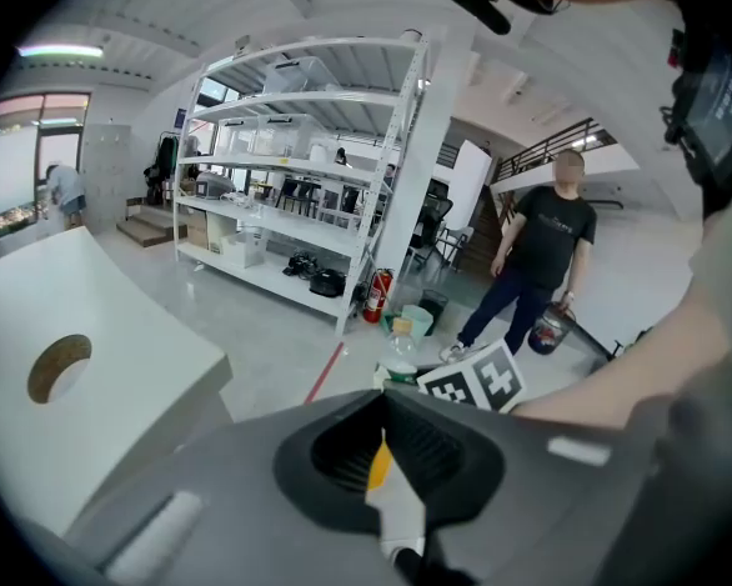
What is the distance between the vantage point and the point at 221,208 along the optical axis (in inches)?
47.56

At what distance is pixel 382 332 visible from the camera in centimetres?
143.5

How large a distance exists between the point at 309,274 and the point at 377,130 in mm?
1239

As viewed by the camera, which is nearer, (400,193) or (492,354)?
(492,354)

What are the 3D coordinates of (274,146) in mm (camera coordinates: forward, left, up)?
(974, 595, 928)

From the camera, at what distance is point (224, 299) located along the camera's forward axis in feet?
4.222

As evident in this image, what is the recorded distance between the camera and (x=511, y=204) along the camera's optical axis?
402.1cm

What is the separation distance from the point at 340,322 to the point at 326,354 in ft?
0.748

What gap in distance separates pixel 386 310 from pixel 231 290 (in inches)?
51.35

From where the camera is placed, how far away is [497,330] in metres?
1.572

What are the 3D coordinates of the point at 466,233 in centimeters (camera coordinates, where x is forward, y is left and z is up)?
(269.6, -158.6, 96.4)

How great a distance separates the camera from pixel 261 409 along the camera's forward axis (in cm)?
73.2

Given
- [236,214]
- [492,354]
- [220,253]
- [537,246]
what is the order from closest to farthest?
[492,354]
[537,246]
[236,214]
[220,253]

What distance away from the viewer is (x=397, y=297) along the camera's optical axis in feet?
5.555

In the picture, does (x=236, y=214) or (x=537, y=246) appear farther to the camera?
(x=236, y=214)

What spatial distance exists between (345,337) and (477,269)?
3.200 m

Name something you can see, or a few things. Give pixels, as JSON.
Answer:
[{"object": "person", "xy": [544, 253]}, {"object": "bottle", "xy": [402, 352]}]

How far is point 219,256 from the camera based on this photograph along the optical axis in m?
1.431
